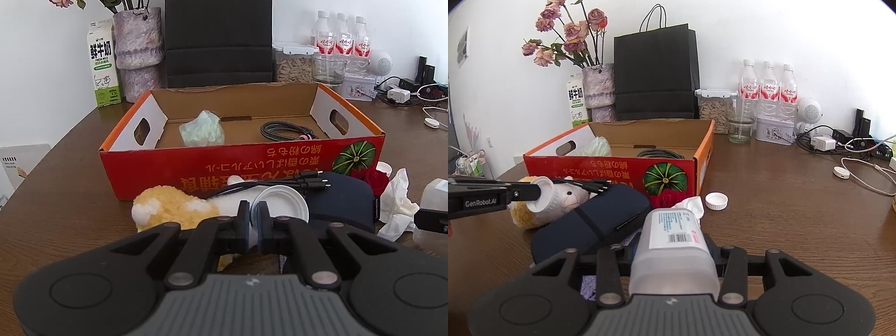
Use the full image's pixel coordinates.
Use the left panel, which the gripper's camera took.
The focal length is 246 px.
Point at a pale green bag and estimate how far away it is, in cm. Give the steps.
Pixel: (201, 133)
Edges: (178, 130), (222, 127)
Size in the image = sqrt((222 - 178)**2 + (130 - 127)**2) = 44 px
True size ~ 6.0 cm
Depth = focal length * true size / size in the image = 246 * 6.0 / 44 = 33.5 cm
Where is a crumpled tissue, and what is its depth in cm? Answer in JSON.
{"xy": [399, 203], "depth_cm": 22.4}
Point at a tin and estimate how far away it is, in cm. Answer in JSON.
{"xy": [359, 89], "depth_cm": 59.5}
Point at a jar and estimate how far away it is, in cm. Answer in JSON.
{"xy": [330, 69], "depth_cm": 55.2}
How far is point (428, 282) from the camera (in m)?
0.047
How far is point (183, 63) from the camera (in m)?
0.552
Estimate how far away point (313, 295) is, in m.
0.051
